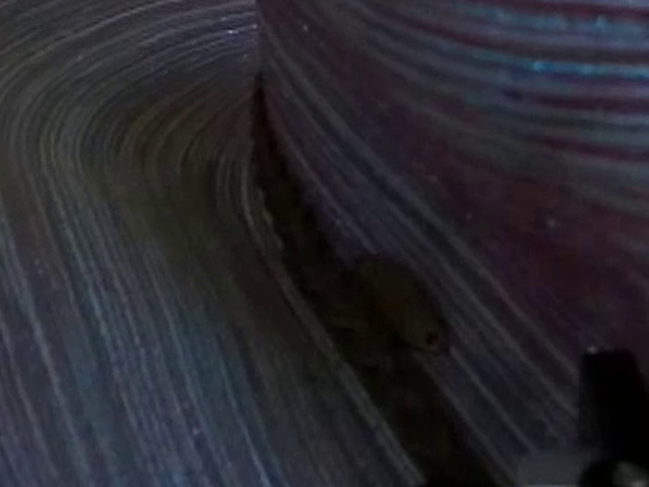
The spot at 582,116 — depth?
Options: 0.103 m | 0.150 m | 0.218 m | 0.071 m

0.150 m

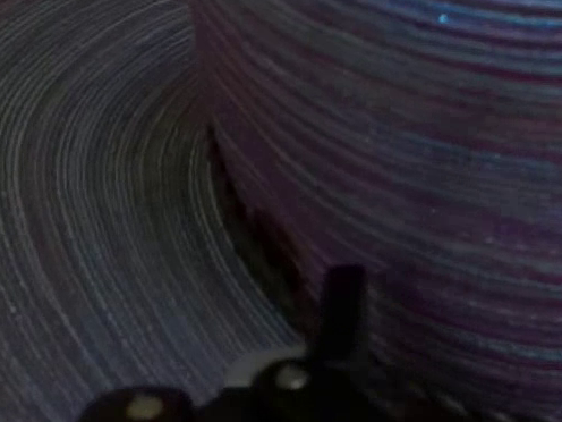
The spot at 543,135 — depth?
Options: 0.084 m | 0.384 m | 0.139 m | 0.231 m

0.139 m

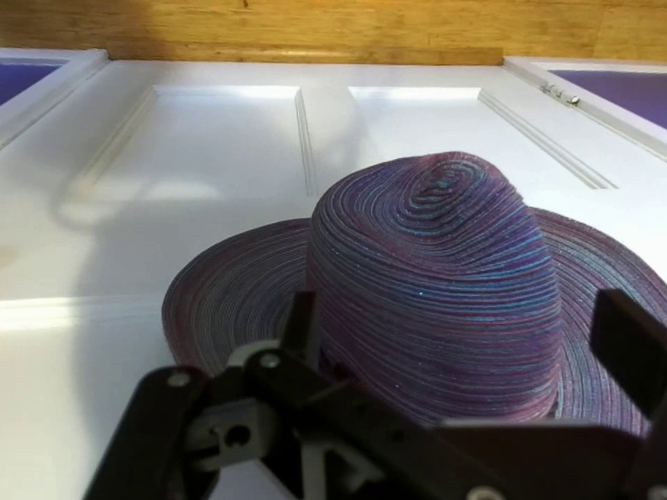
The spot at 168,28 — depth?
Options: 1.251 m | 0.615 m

1.251 m

